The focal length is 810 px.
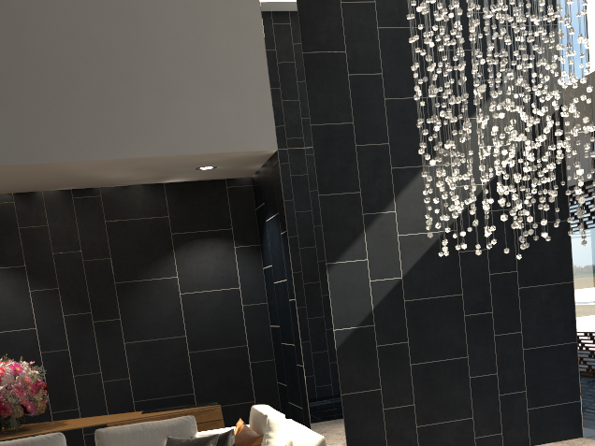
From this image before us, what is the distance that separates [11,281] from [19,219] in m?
0.56

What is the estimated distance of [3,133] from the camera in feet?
21.3

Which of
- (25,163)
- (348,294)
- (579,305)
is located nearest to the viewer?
(25,163)

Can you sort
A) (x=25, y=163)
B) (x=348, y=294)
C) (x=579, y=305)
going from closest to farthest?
(x=25, y=163) < (x=348, y=294) < (x=579, y=305)

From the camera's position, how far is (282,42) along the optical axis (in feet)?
23.1

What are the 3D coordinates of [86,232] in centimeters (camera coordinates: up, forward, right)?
(-11, 780, -193)

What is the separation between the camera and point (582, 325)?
739cm

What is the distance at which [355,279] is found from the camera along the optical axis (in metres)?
6.96

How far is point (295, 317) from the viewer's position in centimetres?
690

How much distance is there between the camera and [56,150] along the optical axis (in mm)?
6567

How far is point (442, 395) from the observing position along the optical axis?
7017 millimetres

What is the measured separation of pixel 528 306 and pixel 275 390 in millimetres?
2600

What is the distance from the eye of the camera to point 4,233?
7643 millimetres

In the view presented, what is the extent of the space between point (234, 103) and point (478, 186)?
219 centimetres

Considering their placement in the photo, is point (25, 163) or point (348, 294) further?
point (348, 294)

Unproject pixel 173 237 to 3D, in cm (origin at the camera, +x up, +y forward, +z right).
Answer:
(-15, 796, -117)

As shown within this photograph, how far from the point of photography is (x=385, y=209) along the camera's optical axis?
709cm

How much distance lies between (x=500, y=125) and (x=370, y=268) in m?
1.73

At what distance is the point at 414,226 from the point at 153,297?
2.57m

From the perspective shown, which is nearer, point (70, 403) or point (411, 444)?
point (411, 444)

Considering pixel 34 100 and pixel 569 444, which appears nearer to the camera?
pixel 34 100

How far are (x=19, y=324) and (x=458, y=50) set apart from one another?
4.48 m

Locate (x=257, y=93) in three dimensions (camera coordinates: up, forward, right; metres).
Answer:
(0.99, 6.96, -0.30)
